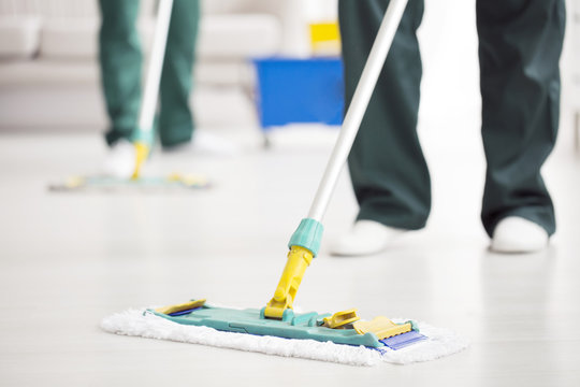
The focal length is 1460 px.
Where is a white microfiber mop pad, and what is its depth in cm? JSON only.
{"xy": [285, 345], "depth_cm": 173.8}
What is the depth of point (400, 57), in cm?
241.3
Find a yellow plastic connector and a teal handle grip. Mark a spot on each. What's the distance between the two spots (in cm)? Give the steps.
Yellow plastic connector: at (289, 282), depth ≈ 181.1 cm
Teal handle grip: at (307, 235), depth ≈ 184.8 cm
Gap across the image ≈ 6.1 cm
Depth gap = 184.8 - 181.1 = 3.7 cm
Distance = √(gap across the image² + depth gap²) = √(6.1² + 3.7²) = 7.1 cm
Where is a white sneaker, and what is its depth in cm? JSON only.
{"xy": [365, 239], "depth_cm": 243.7}
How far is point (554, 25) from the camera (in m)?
2.434
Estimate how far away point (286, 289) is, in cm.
181.4
